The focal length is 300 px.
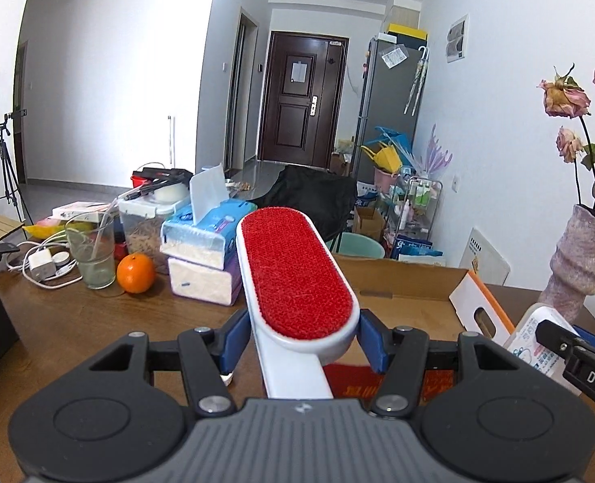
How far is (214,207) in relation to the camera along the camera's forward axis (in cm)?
42.8

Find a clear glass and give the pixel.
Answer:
(92,251)

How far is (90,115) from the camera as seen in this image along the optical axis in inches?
96.61

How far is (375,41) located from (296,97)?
2.053 metres

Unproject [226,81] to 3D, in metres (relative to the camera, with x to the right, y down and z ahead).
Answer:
(-0.774, -1.712, 2.877)

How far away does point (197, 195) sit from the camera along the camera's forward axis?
0.383 meters

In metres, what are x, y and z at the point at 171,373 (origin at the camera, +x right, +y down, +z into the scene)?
(-0.147, 0.153, 0.307)

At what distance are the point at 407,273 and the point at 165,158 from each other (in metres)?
2.675

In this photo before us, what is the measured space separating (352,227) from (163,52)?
2.325 m

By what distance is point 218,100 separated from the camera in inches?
110.78

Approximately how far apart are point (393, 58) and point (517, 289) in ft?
8.629

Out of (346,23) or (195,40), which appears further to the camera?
(346,23)

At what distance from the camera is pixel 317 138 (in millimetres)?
4463

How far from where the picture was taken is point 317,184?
1.700 meters

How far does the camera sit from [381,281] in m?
0.487

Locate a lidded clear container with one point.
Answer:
[144,226]

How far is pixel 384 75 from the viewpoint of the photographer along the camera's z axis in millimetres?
2492

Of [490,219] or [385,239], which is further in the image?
[385,239]

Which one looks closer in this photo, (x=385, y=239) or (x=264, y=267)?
(x=264, y=267)
